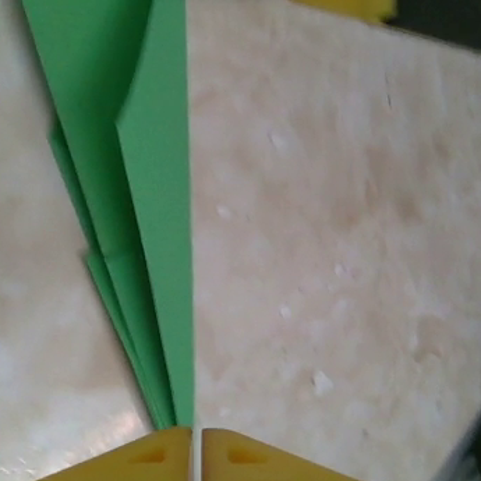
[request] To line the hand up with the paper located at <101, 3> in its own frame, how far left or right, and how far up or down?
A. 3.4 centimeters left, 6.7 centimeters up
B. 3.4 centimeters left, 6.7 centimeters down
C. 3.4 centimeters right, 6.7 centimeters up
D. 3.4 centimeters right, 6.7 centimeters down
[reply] A
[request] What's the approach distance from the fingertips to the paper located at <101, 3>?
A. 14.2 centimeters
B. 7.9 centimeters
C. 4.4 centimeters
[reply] A
